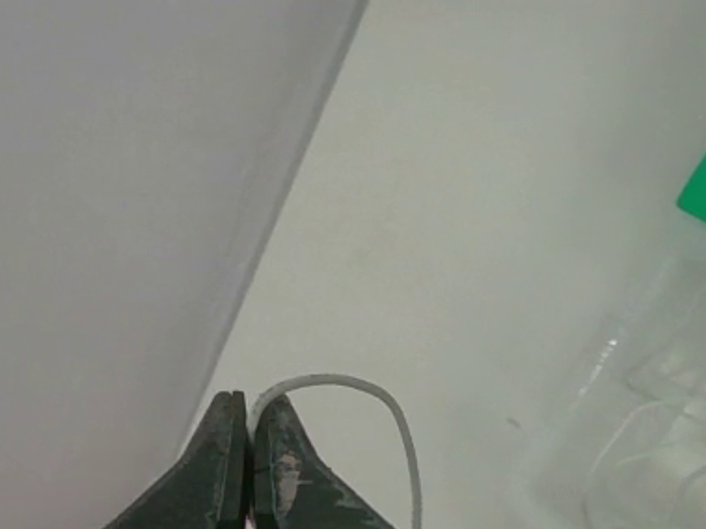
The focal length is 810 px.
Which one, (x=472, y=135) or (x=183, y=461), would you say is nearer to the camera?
(x=183, y=461)

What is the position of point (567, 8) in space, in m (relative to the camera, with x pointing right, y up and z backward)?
(0.102, 0.124, -0.409)

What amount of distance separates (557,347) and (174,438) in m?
0.336

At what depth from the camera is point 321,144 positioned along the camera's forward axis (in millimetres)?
527

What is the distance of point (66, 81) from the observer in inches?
17.54

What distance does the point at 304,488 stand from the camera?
0.094 m

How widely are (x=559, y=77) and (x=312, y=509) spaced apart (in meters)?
0.355

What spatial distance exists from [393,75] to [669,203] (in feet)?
0.625

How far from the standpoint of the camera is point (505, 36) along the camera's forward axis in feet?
1.418

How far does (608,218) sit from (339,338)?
17.7 centimetres

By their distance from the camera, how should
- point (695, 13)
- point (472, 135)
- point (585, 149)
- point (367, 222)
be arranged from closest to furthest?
point (695, 13) → point (585, 149) → point (472, 135) → point (367, 222)

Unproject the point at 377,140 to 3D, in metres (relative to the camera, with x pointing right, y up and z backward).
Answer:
(0.013, 0.073, -0.489)

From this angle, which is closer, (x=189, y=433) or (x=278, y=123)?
(x=278, y=123)

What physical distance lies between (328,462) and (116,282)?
0.599 ft

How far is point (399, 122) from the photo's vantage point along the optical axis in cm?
48.0

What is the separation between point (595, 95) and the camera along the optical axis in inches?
15.37

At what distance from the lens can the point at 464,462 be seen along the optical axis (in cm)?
41.1

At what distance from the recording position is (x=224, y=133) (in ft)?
1.708

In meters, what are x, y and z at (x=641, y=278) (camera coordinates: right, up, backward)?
(0.123, -0.007, -0.360)

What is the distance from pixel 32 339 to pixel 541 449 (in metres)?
0.321

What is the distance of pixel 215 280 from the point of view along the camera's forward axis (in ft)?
1.861

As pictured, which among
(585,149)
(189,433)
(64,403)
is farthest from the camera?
(189,433)

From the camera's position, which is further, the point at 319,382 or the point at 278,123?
the point at 278,123
